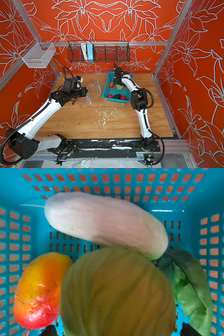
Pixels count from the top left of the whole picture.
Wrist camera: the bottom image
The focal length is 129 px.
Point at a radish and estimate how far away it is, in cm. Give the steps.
Position in the image: (104, 224)
Opposite edges: (45, 203), (168, 238)
Apparent size = √((168 - 45)² + (238 - 203)²) = 128 px
Physical size ≈ 12.5 cm
Depth = focal length · physical size / apparent size = 129 · 12.5 / 128 = 12.6 cm
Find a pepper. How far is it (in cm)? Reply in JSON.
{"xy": [39, 291], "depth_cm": 12.5}
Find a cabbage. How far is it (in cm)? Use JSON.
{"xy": [117, 305], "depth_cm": 7.7}
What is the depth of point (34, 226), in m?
0.160
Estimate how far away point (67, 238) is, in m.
0.167
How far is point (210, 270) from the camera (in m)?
0.134
